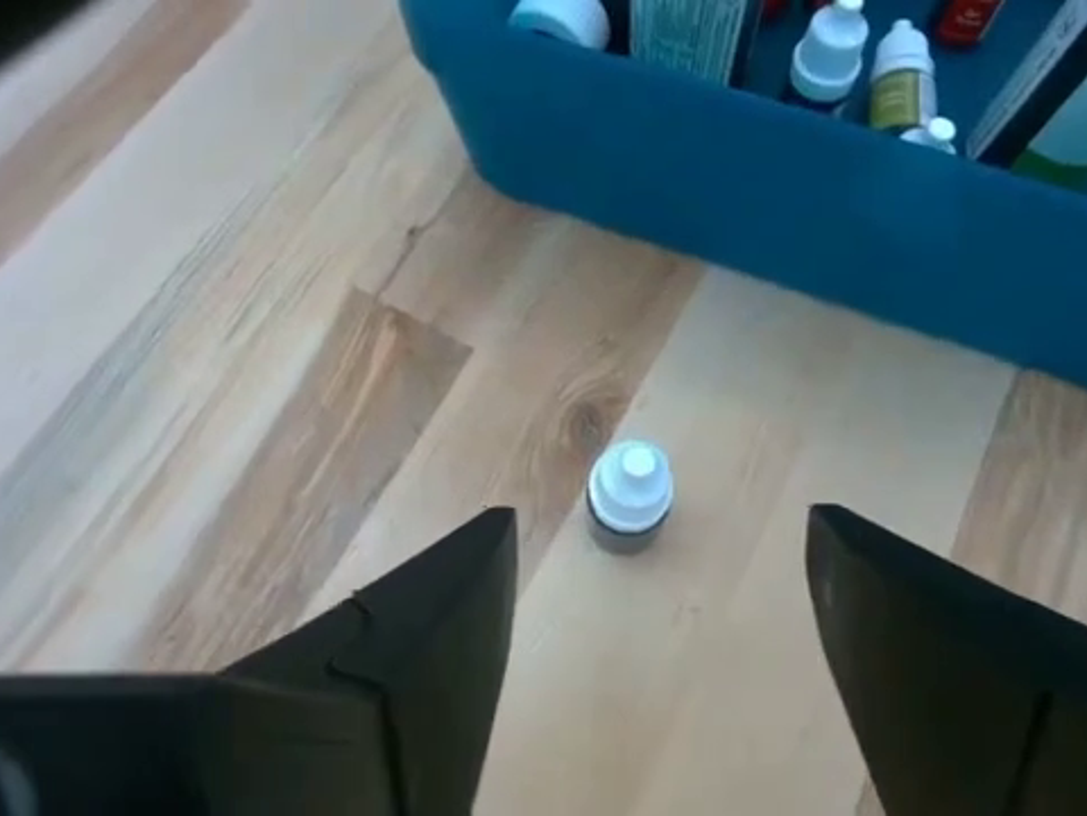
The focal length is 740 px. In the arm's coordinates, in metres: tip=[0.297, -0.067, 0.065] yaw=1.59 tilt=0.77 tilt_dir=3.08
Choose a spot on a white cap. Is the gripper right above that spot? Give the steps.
White cap: pixel (630, 493)
Going straight down, the gripper lands at: (621, 620)
Error right in the image: about -0.003 m
Error up in the image: about 0.017 m
Image right, in the arm's axes = (cos(yaw), sin(yaw)) = (cos(1.59), sin(1.59)) = (-0.019, 1.000)
Image up, in the arm's axes = (-sin(yaw), cos(yaw)) = (-1.000, -0.019)
Move = error right * image right + error up * image up = -0.003 * (-0.019, 1.000) + 0.017 * (-1.000, -0.019) = (-0.017, -0.003) m
New position = tip + move = (0.297, -0.067) + (-0.017, -0.003) = (0.280, -0.070) m
Distance to move = sqrt((-0.017)^2 + (-0.003)^2) = 0.017 m
Lined up (within 0.02 m)? 0.017 < 0.02, so yes
